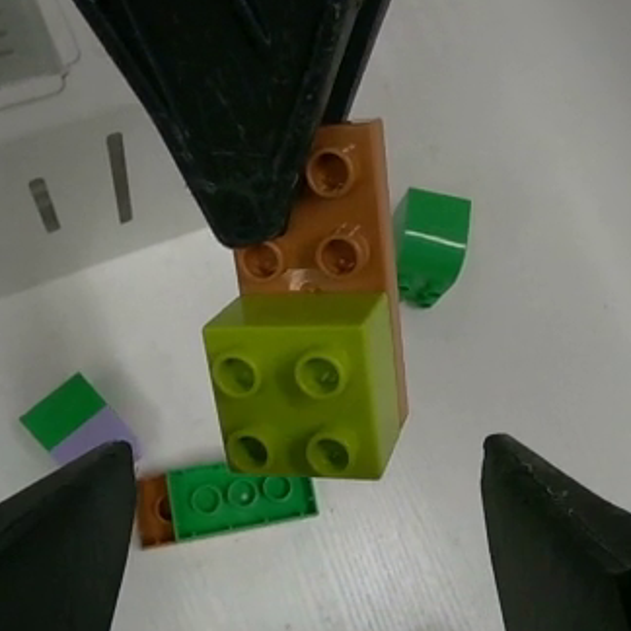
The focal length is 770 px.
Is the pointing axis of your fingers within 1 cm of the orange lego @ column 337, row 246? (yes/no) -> No.
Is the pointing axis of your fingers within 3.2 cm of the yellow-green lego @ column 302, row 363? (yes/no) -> Yes.
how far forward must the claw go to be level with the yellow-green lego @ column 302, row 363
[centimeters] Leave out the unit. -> 0.6
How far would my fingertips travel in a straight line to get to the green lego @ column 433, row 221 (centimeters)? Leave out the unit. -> 23.7
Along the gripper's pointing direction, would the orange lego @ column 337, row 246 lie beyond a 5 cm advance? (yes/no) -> No.
